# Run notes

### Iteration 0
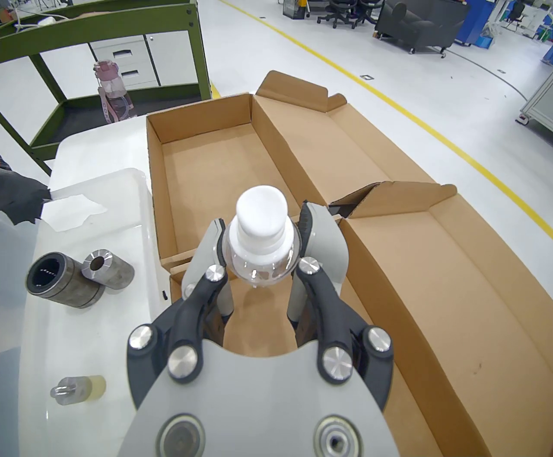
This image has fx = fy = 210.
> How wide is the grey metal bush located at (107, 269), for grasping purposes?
4cm

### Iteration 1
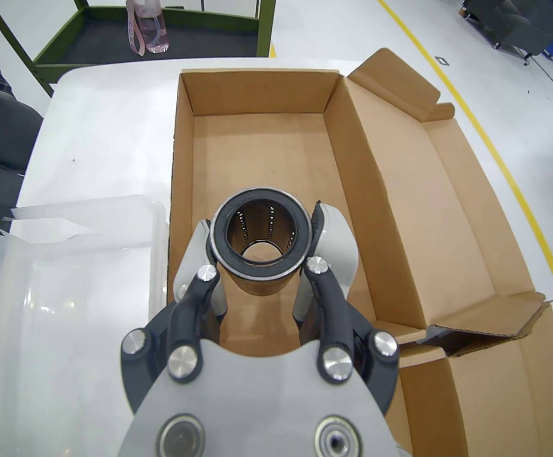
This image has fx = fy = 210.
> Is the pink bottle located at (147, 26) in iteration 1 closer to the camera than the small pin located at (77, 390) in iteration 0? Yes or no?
no
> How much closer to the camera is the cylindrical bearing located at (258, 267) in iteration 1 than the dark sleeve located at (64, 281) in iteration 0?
12cm
